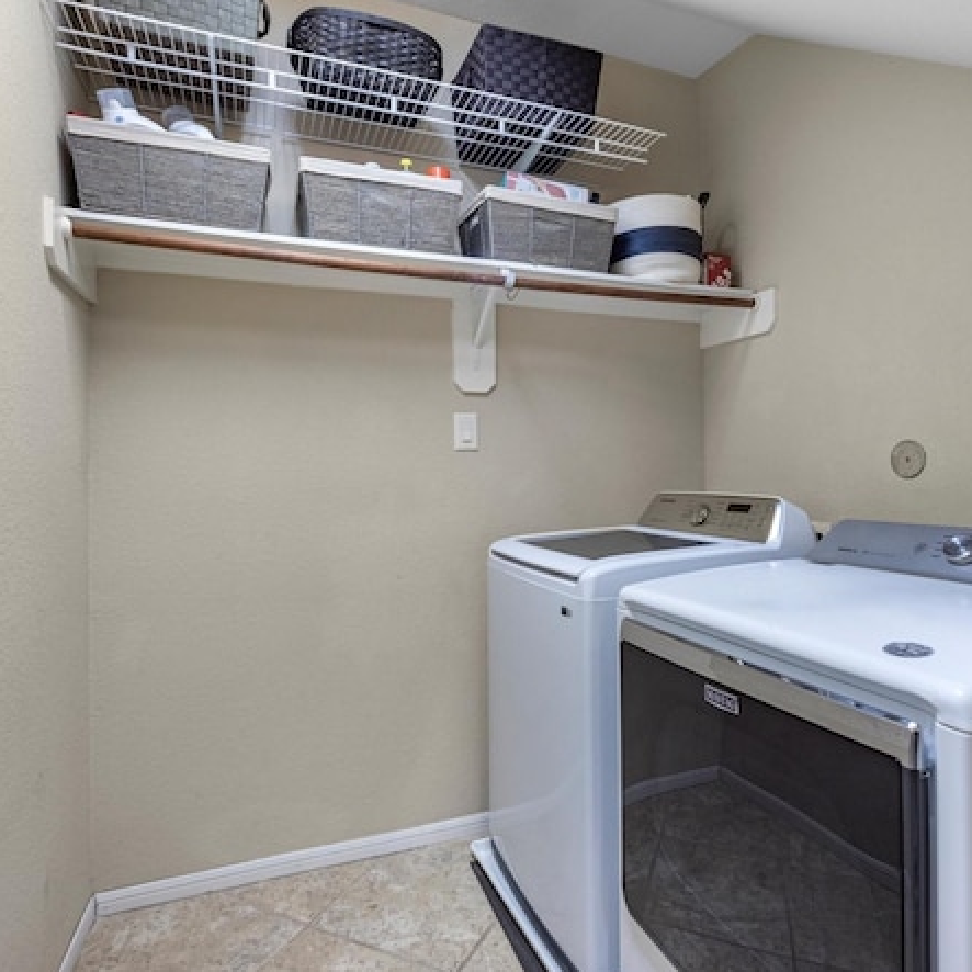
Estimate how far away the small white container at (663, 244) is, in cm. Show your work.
Opposite edges: (612, 238), (703, 238)
True size ≈ 26.9 cm
Apparent size = 703 - 612 = 91 px
Focal length ≈ 660 px
Depth = focal length · true size / apparent size = 660 · 26.9 / 91 = 195.1 cm
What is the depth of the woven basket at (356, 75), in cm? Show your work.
Opposite edges: (287, 46), (442, 76)
True size ≈ 39.2 cm
Apparent size = √((442 - 287)² + (76 - 46)²) = 158 px
Depth = focal length · true size / apparent size = 660 · 39.2 / 158 = 163.7 cm
